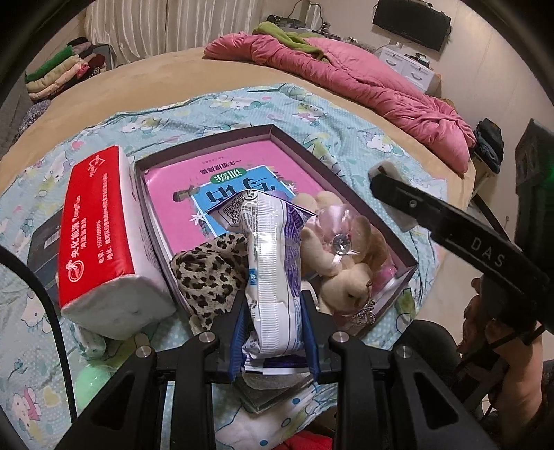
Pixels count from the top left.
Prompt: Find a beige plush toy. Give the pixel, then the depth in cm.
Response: (346, 277), 15 cm

